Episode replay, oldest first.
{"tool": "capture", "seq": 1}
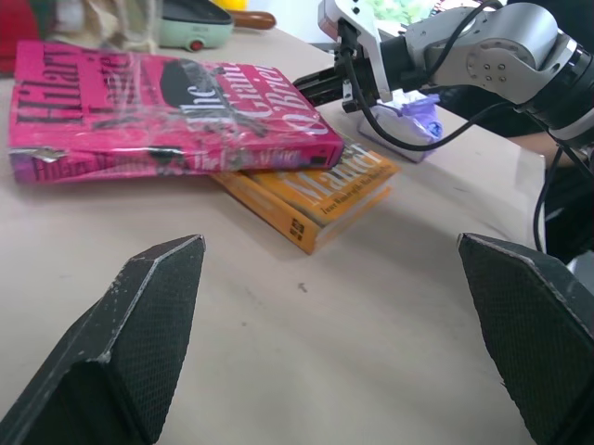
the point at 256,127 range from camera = 291mm
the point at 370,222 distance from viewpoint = 333mm
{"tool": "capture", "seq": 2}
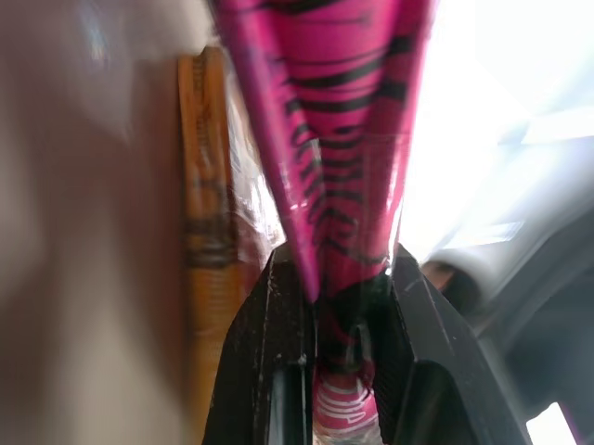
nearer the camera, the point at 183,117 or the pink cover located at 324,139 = the pink cover located at 324,139
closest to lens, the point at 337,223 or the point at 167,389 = the point at 337,223
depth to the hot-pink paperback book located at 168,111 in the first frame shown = 275mm
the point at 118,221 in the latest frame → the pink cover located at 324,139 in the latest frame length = 63mm
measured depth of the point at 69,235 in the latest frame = 78mm
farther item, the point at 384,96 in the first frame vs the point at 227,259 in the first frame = the point at 384,96 in the first frame
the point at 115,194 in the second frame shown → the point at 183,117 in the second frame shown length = 51mm
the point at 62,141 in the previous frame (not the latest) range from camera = 222mm
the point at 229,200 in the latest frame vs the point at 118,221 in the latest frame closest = the point at 118,221 in the latest frame
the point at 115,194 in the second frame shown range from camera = 94mm
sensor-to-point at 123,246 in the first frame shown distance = 222mm
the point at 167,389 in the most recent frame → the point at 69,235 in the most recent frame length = 57mm
